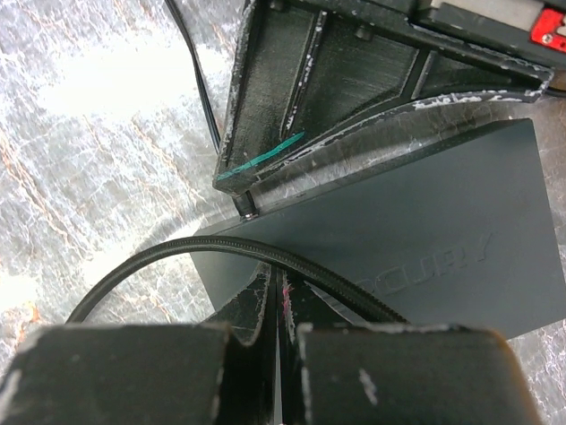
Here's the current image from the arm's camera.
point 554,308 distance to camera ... 17 centimeters.
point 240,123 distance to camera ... 13 centimeters.
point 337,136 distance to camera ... 13 centimeters.
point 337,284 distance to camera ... 11 centimeters.
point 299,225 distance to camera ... 15 centimeters.
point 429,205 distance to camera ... 15 centimeters.
